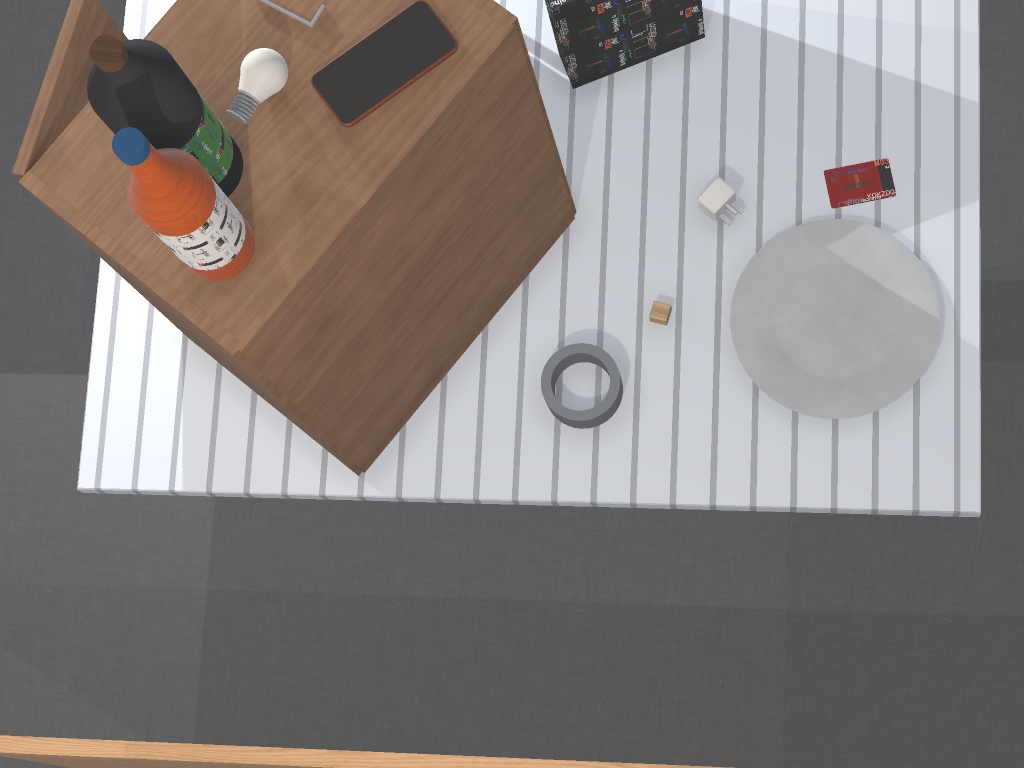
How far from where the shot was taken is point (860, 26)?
2726mm

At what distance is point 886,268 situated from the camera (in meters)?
2.633

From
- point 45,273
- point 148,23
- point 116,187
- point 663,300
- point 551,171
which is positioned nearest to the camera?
point 116,187

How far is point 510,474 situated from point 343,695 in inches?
40.29

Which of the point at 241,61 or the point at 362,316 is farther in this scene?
the point at 362,316

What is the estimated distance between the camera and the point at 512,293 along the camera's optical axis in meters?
2.698

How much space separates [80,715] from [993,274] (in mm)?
1776

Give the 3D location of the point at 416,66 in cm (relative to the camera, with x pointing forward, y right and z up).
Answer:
(209.6, -9.8, 32.6)

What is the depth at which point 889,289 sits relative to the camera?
2.630 m

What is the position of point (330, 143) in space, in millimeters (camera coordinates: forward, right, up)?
(2097, -187, 247)

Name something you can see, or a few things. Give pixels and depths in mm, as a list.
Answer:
- block (660, 313): 2643 mm
- bottle (185, 207): 1888 mm

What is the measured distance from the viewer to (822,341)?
2627 millimetres

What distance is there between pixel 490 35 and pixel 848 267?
741mm

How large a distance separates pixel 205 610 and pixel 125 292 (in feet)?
3.207

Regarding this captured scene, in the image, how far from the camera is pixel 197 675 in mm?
3569

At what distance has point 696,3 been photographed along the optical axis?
2637 mm

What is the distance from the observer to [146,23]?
9.389 feet

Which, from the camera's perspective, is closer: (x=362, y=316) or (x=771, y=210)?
(x=362, y=316)
